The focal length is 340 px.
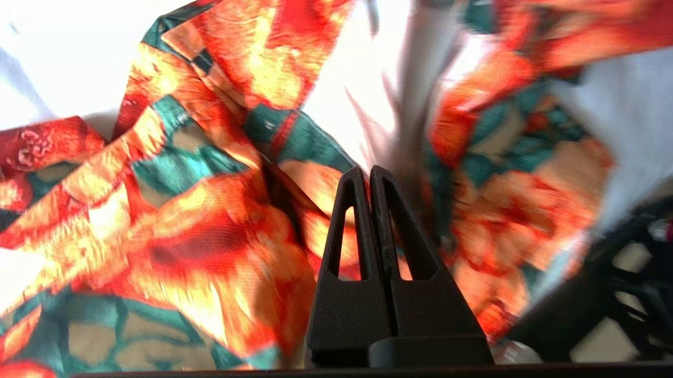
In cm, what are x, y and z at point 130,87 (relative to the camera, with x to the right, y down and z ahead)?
(-11.4, -5.7, 18.6)

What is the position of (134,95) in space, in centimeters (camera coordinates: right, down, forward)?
(-11.1, -5.3, 18.5)

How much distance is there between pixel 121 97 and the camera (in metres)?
0.186

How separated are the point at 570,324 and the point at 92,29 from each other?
405mm

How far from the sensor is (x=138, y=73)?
0.184 metres

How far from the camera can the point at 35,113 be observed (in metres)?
0.179

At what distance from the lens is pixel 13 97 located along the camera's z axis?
0.176 m

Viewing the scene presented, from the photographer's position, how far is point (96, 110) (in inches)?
7.26

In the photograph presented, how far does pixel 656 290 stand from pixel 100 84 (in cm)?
43.6

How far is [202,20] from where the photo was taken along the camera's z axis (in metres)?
0.189

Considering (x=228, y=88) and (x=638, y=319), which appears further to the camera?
(x=638, y=319)

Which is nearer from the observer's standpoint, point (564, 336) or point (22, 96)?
point (22, 96)

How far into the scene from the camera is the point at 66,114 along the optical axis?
0.181m

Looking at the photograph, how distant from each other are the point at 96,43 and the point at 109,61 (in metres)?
0.011

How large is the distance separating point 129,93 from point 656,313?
430mm

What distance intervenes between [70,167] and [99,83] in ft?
0.163

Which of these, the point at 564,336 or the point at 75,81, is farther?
the point at 564,336

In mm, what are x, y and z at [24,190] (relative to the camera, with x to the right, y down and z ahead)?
(-148, -1, 160)

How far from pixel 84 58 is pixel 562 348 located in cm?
40.4

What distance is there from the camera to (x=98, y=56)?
7.23 inches

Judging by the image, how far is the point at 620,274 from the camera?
29.3cm
